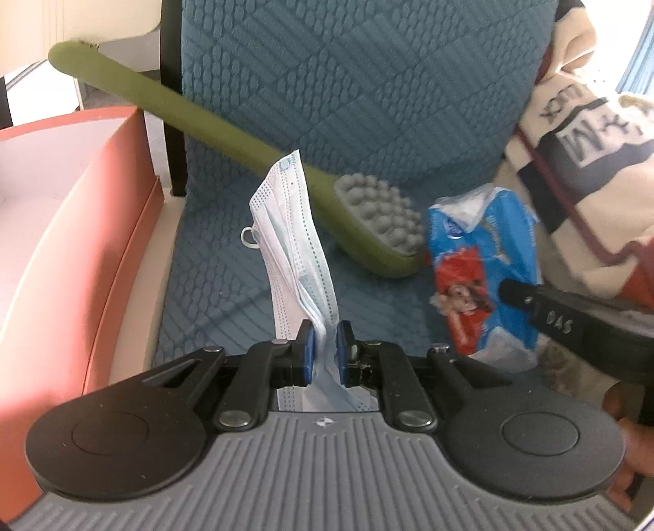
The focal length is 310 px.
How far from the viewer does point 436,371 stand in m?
0.084

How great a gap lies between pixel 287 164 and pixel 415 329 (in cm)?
17.7

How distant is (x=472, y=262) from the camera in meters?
0.224

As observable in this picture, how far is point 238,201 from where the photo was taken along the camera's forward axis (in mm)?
307

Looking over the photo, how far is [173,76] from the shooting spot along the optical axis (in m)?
0.216

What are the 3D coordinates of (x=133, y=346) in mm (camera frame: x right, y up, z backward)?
(-159, -72, -207)

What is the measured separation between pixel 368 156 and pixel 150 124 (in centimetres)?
23.2

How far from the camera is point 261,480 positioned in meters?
0.043

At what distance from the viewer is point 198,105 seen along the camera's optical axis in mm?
225

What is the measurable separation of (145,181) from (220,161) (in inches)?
3.06

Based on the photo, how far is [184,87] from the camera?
0.219m

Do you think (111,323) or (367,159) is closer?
(111,323)

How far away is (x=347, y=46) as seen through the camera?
0.220 metres

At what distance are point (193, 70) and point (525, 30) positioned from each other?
0.324 meters

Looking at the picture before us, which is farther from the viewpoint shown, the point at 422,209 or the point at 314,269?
the point at 422,209

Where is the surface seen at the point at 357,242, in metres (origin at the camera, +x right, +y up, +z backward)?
(0.024, 0.013, -0.251)

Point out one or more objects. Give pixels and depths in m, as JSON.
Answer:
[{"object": "orange box", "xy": [82, 229], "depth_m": 0.153}, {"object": "tissue pack", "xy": [482, 270], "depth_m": 0.217}, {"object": "light blue face mask", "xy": [292, 245], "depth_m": 0.165}, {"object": "green long-handled massage brush", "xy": [376, 223], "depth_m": 0.249}, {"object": "blue textured chair", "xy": [327, 102], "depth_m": 0.259}]

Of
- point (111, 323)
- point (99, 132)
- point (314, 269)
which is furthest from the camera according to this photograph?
point (99, 132)
